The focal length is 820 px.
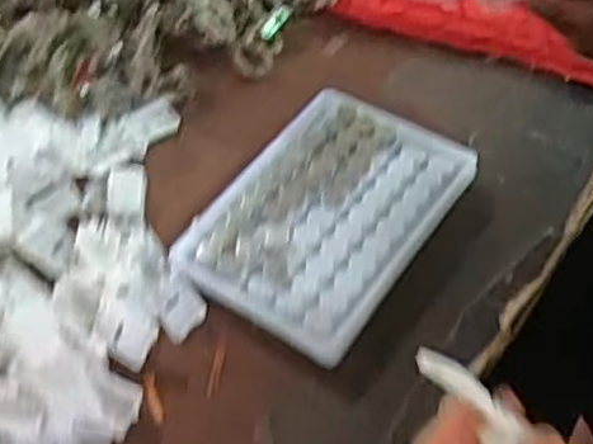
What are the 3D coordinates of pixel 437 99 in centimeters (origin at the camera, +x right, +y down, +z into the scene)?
(7.8, -6.8, 44.9)

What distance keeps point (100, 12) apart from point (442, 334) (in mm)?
277

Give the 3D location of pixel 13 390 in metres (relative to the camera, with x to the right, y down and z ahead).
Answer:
(-0.118, 0.070, 0.345)

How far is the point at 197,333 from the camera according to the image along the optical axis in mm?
376

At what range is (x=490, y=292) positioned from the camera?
37.3 centimetres

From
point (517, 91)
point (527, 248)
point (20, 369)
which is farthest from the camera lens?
point (517, 91)

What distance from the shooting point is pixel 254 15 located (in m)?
0.49

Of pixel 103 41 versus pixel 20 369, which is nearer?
pixel 20 369

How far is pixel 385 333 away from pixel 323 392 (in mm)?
38

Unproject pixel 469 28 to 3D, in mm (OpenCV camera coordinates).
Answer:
(101, -113, 476)

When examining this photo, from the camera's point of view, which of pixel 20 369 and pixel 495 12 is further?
pixel 495 12

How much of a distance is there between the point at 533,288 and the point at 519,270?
1.2 centimetres

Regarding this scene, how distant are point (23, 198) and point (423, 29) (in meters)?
0.24

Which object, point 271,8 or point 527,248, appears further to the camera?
point 271,8

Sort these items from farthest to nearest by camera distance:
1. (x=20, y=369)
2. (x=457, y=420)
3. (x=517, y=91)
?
(x=517, y=91), (x=20, y=369), (x=457, y=420)

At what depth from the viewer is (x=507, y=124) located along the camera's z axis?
43.2 centimetres

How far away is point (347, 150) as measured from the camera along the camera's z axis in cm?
41.2

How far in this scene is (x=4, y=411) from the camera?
342 mm

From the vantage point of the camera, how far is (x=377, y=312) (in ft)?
1.21

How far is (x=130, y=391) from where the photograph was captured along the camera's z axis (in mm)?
352

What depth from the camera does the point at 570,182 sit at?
40.9cm

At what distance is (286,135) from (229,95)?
0.06 meters

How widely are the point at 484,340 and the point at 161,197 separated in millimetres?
182
